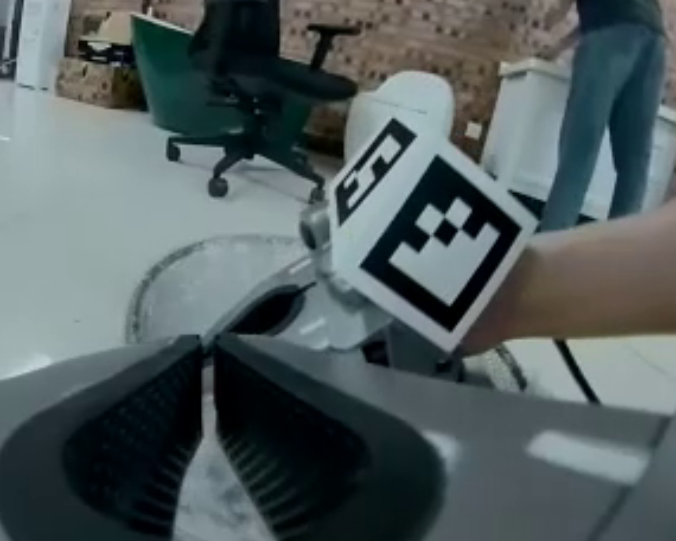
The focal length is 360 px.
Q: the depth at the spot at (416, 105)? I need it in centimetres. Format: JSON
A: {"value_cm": 153.6}
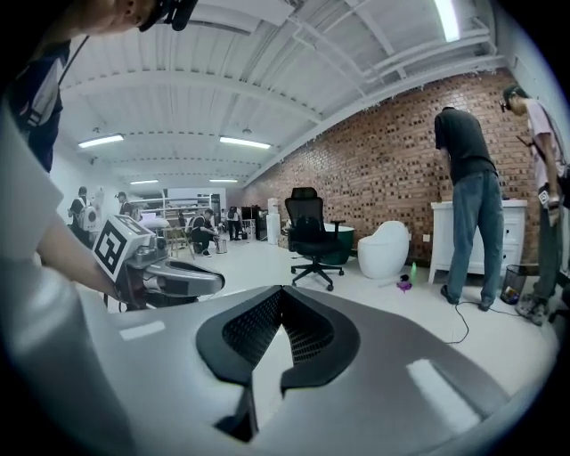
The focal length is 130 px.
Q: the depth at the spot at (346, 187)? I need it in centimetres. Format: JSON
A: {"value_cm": 211.7}
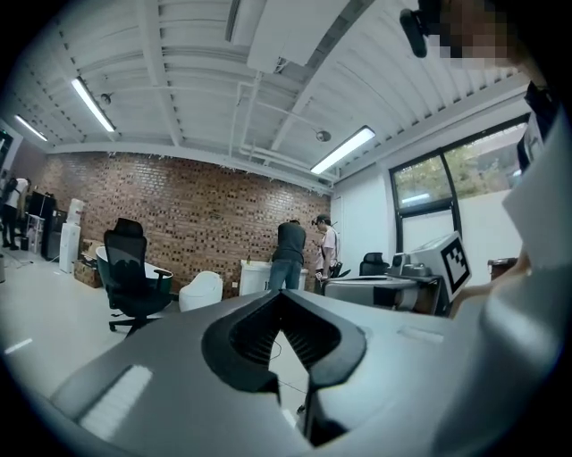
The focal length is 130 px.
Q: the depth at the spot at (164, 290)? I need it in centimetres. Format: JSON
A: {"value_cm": 132.3}
